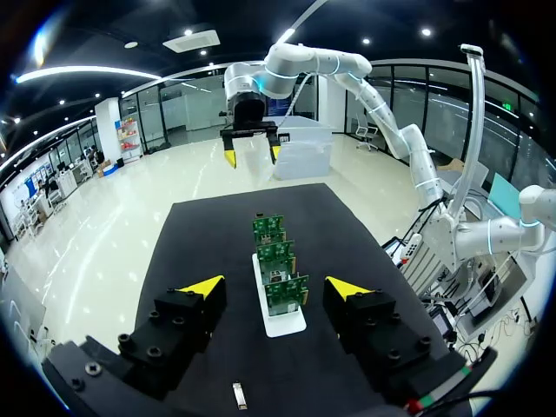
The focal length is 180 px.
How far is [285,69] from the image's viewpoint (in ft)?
1.191

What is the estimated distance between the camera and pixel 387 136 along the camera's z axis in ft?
2.113

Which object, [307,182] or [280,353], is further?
[307,182]

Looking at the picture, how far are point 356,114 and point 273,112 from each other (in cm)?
252.5

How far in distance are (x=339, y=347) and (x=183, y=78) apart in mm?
6397

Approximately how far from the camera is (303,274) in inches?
16.77

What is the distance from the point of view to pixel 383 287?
1.213 ft

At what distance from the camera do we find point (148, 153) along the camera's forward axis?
15.079 ft

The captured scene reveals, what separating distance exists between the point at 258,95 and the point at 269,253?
323mm

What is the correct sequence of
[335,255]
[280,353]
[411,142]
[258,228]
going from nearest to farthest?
[280,353] → [258,228] → [335,255] → [411,142]

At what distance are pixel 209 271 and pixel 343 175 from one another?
278.6cm

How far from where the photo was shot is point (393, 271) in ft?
1.331

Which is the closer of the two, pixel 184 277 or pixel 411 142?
pixel 184 277

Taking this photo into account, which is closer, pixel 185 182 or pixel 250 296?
pixel 250 296

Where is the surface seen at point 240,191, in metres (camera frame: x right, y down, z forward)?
(-0.529, -0.266, 2.401)

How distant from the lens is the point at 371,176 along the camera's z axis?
283.3 cm

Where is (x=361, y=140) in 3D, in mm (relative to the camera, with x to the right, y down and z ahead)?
(2488, -2159, 4856)

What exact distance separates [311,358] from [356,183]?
2686 millimetres

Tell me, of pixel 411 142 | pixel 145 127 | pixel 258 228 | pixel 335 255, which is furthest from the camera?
pixel 145 127

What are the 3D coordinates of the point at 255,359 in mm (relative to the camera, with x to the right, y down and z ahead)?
(-44, 273, 254)

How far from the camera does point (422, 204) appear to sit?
0.598 m

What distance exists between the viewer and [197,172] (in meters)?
3.007

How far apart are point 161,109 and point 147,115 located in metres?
0.542
